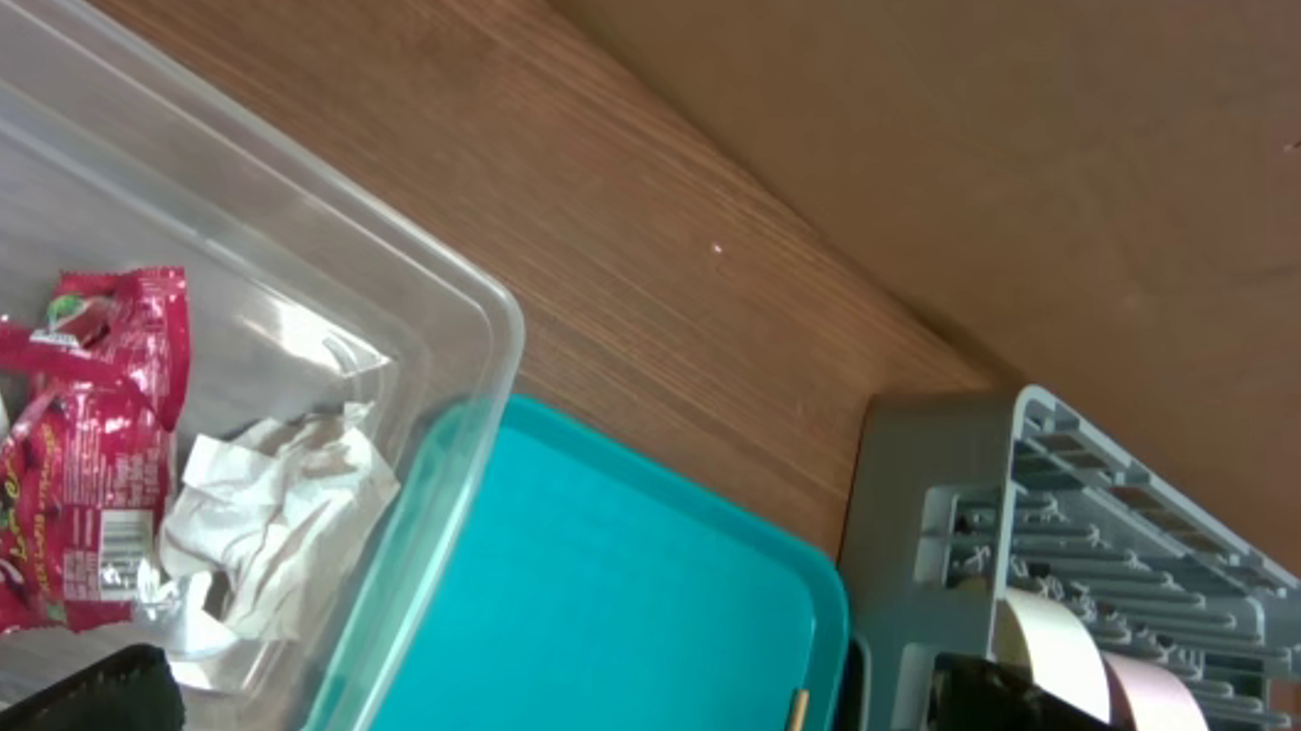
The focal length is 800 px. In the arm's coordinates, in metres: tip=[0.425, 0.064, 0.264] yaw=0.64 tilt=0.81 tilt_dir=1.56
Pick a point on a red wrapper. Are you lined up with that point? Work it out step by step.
Red wrapper: at (79, 481)
Where the gripper would land if it went straight down: (208, 577)
Gap right in the picture ≈ -0.045 m
Gap up in the picture ≈ 0.035 m
Picture right, in the arm's axes = (cos(yaw), sin(yaw)) = (cos(0.64), sin(0.64)) = (0.802, 0.597)
Picture up, in the arm's axes = (-sin(yaw), cos(yaw)) = (-0.597, 0.802)
Move = gap right × picture right + gap up × picture up = -0.045 × (0.802, 0.597) + 0.035 × (-0.597, 0.802) = (-0.057, 0.001) m
Goal = tip + move = (0.425, 0.064) + (-0.057, 0.001) = (0.368, 0.065) m
Length of the move = √((-0.057)² + 0.001²) = 0.057 m
Lined up (within 0.02 m)? 0.057 ≥ 0.02, so no
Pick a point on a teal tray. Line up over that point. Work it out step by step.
Teal tray: at (638, 616)
Where the gripper would land if it went straight down: (208, 577)
Gap right in the picture ≈ 0.220 m
Gap up in the picture ≈ -0.026 m
Picture right, in the arm's axes = (cos(yaw), sin(yaw)) = (cos(0.64), sin(0.64)) = (0.802, 0.597)
Picture up, in the arm's axes = (-sin(yaw), cos(yaw)) = (-0.597, 0.802)
Move = gap right × picture right + gap up × picture up = 0.220 × (0.802, 0.597) + (-0.026) × (-0.597, 0.802) = (0.192, 0.110) m
Goal = tip + move = (0.425, 0.064) + (0.192, 0.110) = (0.617, 0.174) m
Length of the move = √(0.192² + 0.110²) = 0.221 m
Lined up already (within 0.02 m)? 0.221 ≥ 0.02, so no
